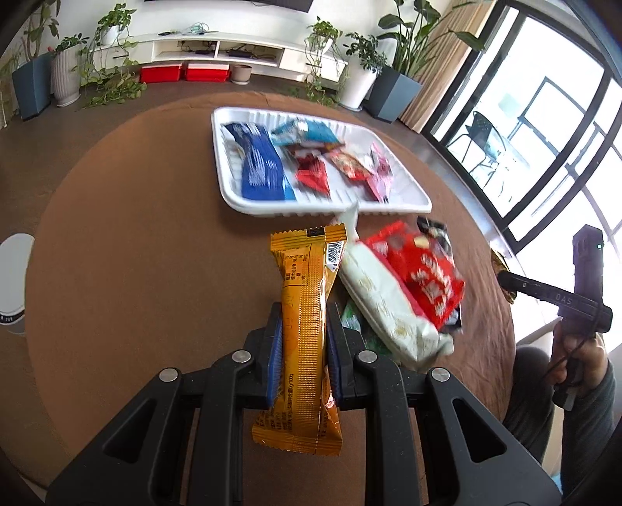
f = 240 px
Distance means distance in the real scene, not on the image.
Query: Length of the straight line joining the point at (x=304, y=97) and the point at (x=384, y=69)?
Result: roughly 0.84 metres
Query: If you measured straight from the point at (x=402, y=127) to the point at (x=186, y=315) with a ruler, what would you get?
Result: roughly 2.69 metres
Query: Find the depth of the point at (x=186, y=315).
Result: roughly 0.16 metres
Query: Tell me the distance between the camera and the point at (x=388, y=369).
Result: roughly 0.07 metres
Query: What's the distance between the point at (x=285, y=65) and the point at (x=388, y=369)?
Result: roughly 2.00 metres
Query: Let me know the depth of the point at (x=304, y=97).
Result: roughly 1.65 metres
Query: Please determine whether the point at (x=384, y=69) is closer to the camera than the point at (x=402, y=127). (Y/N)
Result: Y
